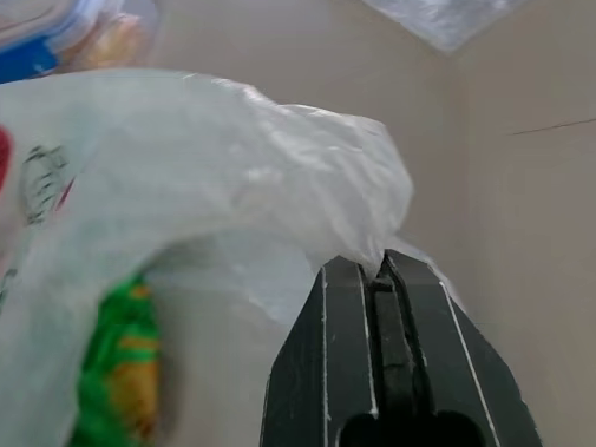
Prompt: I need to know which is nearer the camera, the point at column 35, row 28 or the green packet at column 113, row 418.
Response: The green packet at column 113, row 418.

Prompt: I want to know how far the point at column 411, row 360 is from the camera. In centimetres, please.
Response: 6.2 centimetres.

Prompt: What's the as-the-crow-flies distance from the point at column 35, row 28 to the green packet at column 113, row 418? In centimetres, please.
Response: 29.5 centimetres.

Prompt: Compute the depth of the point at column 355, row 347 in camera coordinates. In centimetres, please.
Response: 6.2 centimetres.

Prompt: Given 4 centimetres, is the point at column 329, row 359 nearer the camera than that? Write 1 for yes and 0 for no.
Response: 0

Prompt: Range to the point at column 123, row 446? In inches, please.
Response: 6.3 inches.

